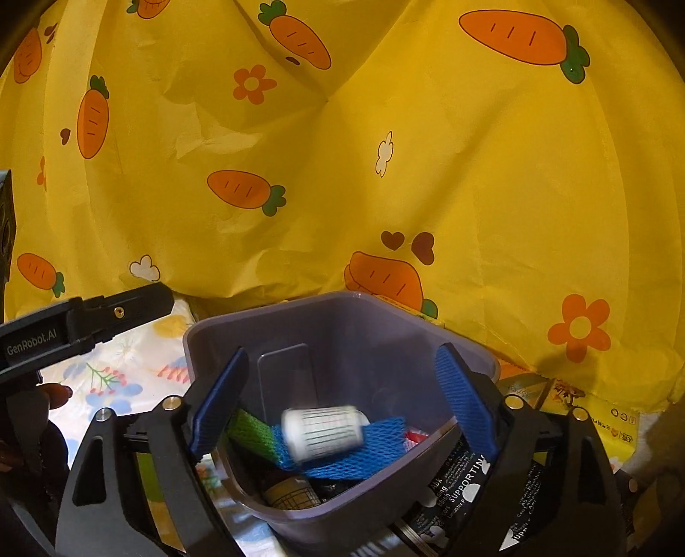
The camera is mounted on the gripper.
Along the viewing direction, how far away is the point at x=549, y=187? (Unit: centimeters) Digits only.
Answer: 20
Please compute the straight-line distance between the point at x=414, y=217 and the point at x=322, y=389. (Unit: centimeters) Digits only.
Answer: 28
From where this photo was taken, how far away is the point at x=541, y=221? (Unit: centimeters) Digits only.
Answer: 22
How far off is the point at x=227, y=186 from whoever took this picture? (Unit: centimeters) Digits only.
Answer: 48
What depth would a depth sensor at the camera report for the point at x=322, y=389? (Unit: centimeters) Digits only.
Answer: 37
